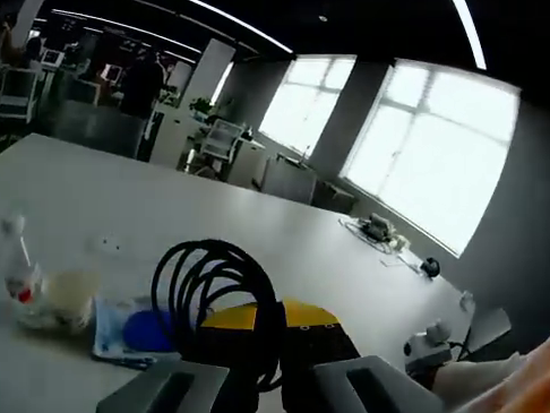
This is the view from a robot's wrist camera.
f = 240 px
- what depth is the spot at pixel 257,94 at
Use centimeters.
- Close to 476.4 centimeters.
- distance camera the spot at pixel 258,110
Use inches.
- Maybe 181.8 inches.
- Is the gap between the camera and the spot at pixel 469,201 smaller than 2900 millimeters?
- Yes
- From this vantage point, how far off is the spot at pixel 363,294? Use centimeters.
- I'd say 72.5 centimeters.
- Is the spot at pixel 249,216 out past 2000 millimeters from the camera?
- No
